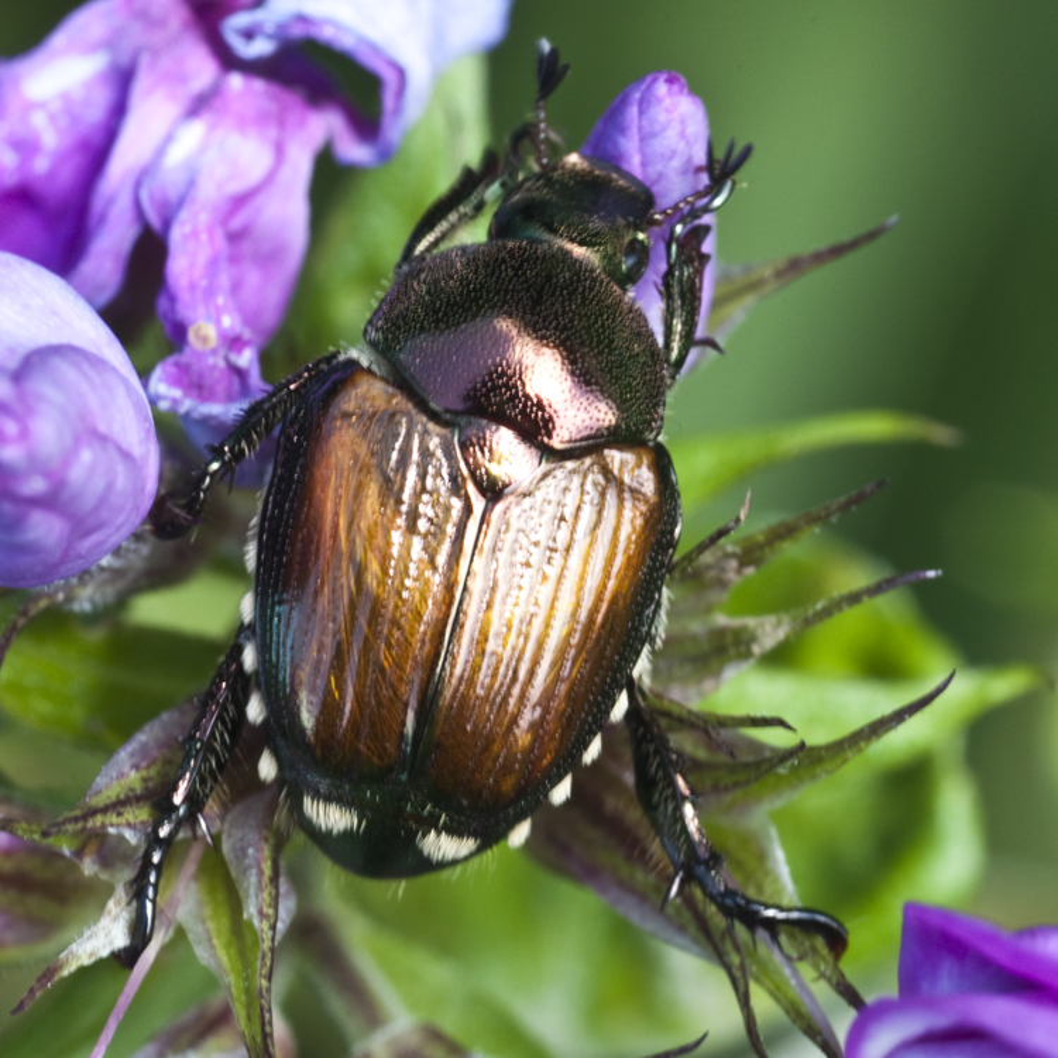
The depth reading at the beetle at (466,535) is 0.033 m.
